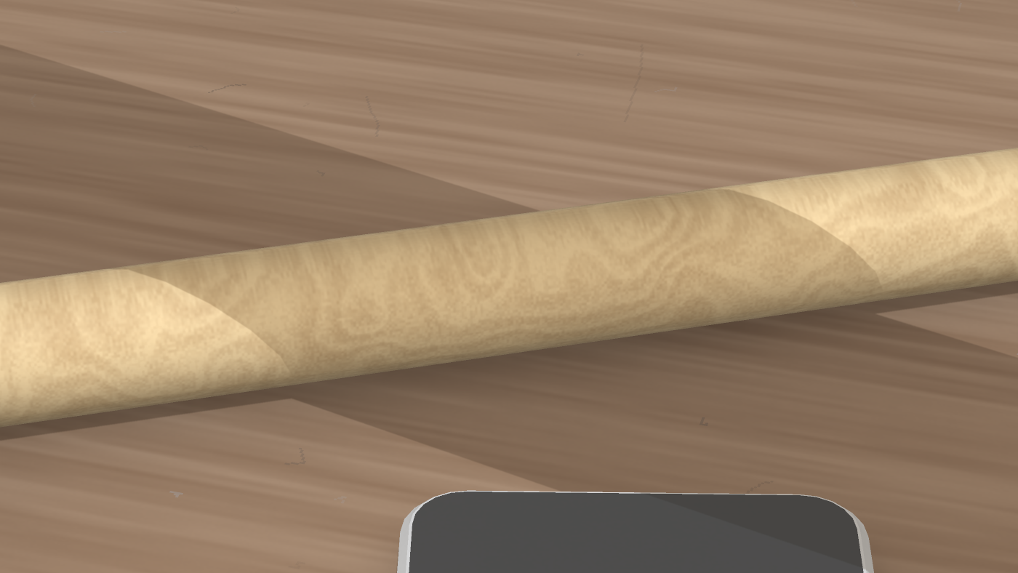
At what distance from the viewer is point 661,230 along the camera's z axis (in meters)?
0.49

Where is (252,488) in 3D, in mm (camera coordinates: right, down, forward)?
(-44, 34, 463)

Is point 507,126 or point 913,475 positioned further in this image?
point 507,126

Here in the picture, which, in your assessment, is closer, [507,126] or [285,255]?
[285,255]

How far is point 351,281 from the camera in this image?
474 mm

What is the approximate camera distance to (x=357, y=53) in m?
0.59

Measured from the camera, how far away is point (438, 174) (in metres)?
0.55

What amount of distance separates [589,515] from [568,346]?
6.2 centimetres

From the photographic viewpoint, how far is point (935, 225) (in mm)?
496

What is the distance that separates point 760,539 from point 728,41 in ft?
0.61

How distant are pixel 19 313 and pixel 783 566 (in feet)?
0.45

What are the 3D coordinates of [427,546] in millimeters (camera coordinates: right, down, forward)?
(-13, 42, 436)

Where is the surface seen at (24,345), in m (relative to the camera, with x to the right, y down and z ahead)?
(-0.082, 0.010, 0.462)

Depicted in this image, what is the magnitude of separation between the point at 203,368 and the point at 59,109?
121mm

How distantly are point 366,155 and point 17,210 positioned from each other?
71mm

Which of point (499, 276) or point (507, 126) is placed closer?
point (499, 276)

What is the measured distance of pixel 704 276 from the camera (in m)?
0.49

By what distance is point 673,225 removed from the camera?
488 mm

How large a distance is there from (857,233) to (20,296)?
0.15 m

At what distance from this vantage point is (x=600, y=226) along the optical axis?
19.13 inches

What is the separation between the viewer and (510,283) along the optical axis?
0.48 meters
